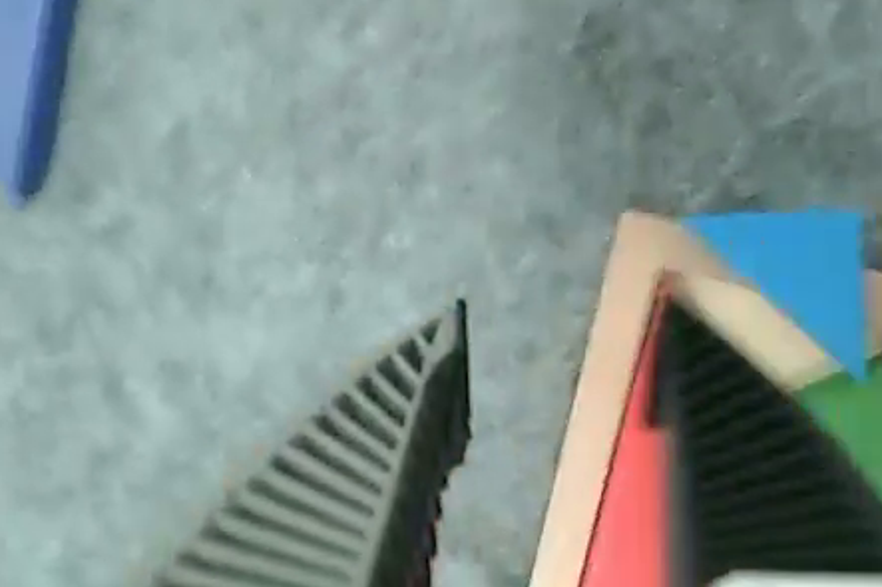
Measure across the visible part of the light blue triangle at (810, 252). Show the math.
Actual size ≈ 2.3 cm
Edges: (771, 298), (848, 210)
Size in pixels = √((848 − 771)² + (298 − 210)²) = 117 px
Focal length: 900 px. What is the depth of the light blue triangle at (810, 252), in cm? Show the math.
Depth = focal length × actual size ÷ size in pixels = 900 × 2.3 ÷ 117 = 17.7 cm
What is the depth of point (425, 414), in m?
0.102
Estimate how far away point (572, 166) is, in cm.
19.6
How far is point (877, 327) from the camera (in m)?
0.189
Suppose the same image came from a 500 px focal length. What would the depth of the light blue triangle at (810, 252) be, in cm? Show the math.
Depth = focal length × actual size ÷ size in pixels = 500 × 2.3 ÷ 117 = 9.8 cm
